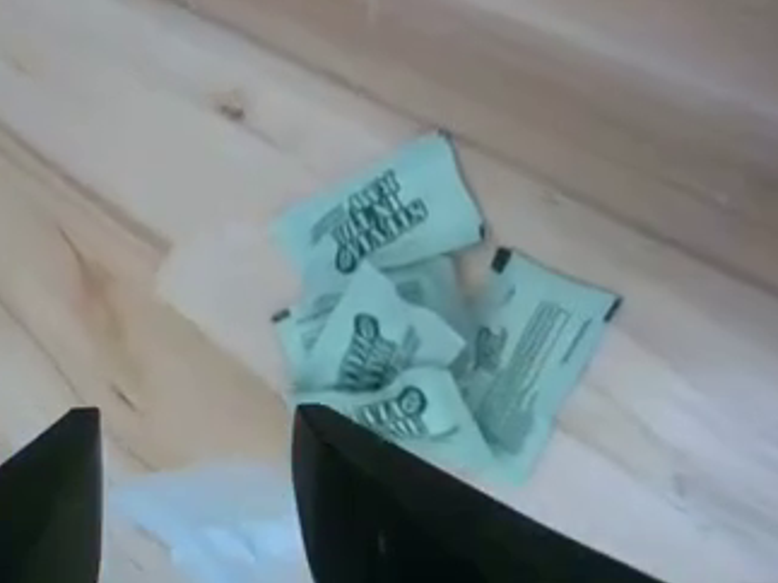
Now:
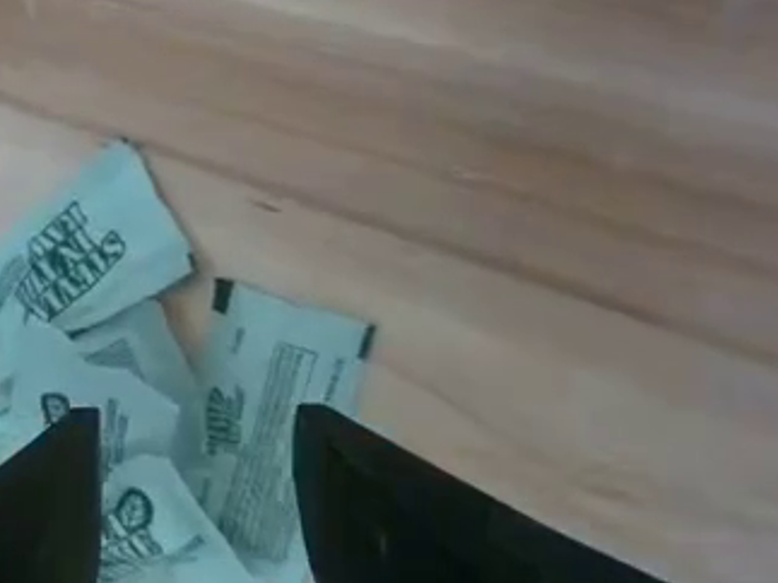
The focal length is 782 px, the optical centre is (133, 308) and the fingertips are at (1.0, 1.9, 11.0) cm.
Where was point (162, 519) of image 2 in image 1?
[433, 410]
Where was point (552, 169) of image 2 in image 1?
out of view
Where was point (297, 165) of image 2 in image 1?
[581, 171]
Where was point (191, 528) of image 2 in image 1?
[454, 420]
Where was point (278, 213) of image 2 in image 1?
[559, 206]
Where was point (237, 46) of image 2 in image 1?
[548, 72]
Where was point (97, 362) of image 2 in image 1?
[400, 295]
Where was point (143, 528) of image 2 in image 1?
[417, 415]
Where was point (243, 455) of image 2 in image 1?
[499, 375]
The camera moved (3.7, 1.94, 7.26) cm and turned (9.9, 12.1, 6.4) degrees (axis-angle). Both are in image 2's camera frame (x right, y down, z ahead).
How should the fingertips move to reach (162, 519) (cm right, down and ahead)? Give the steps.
Match in image 1: (433, 410)
Lens distortion: small
With the camera's turn undone = (433, 410) rotated by (-9.9, -12.1, -6.4) degrees = (279, 517)
Disparity in x = 279 - 162 = 117 px
Pixels from centre = 279 - 133 = 146 px
Depth = (focal length * move right - pixels from centre * move ahead) / disparity = (782 * 3.7 - 146 * 7.26) / 117 = (2893.4 - 1059.96) / 117 = 1833.44 / 117 = 15.7 cm
Right of the camera = (x - centre x) * depth / focal length = (162 - 133) * 15.7 / 782 = 0.6 cm
Down from the camera = (y - centre y) * depth / focal length = (519 - 308) * 15.7 / 782 = 4.2 cm
From the fingertips = (right, down, depth) - fingertips = (0.6, 4.2, 15.7) - (1.0, 1.9, 11.0) = (-0.4, 2.3, 4.7) cm
Is that point where the fingertips would close? no
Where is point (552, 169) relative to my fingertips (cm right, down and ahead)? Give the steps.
Match in image 1: out of view, so can't triangulate
Depth: about 13.2 cm
Right of the camera = (x - centre x) * depth / focal length = (552 - 133) * 13.2 / 782 = 7.1 cm
Down from the camera = (y - centre y) * depth / focal length = (169 - 308) * 13.2 / 782 = -2.3 cm
From the fingertips = (right, down, depth) - fingertips = (7.1, -2.3, 13.2) - (1.0, 1.9, 11.0) = (6.1, -4.2, 2.2) cm
Is that point where the fingertips would close? no
